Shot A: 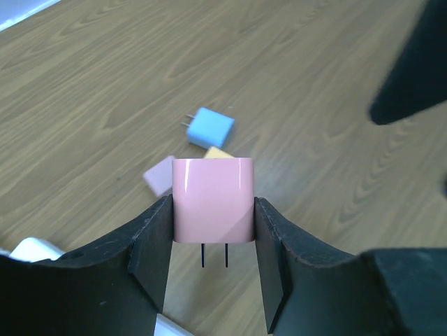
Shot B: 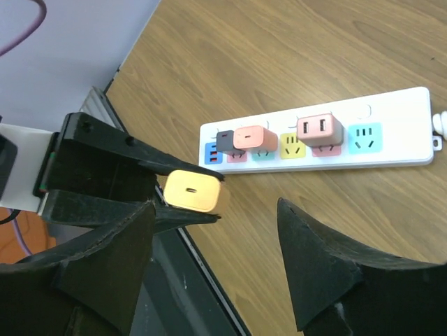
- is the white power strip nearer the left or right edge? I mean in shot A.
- Left.
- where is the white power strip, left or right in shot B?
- Right.
